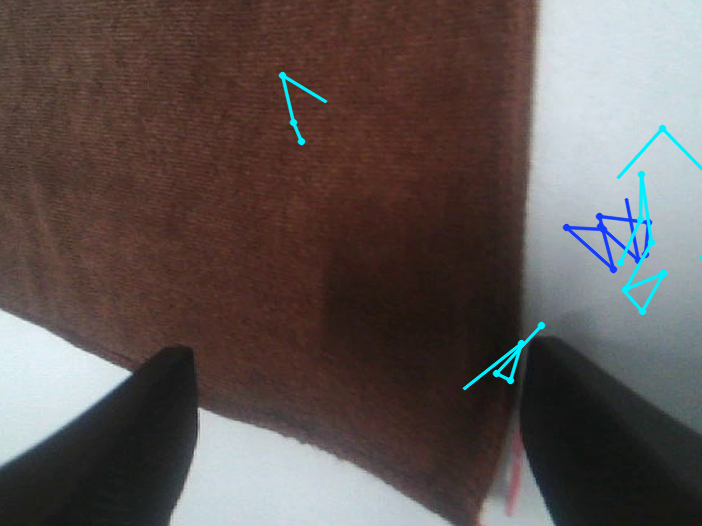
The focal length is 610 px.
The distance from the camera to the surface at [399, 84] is one hundred sixteen millimetres.
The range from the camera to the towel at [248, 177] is one hundred forty millimetres.
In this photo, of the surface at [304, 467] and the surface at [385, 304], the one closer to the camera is the surface at [385, 304].
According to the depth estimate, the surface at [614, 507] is eighty-eight millimetres from the camera.
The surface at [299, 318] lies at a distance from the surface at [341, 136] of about forty-five millimetres.
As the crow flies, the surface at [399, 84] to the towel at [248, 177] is forty-three millimetres.
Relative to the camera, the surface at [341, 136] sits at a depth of one hundred twenty-five millimetres.
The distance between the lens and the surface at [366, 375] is one hundred forty millimetres.
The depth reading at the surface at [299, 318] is one hundred forty-five millimetres.
